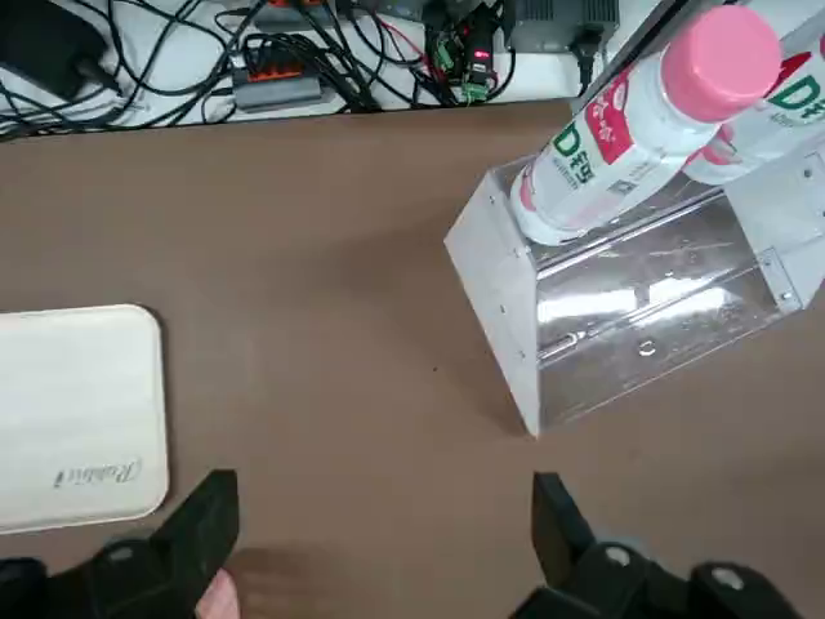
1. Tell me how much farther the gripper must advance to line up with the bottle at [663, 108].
around 0.072 metres
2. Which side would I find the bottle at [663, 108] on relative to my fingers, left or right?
right
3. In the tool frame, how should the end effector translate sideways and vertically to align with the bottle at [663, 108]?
right by 0.112 metres, up by 0.130 metres
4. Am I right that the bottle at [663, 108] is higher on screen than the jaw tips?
yes
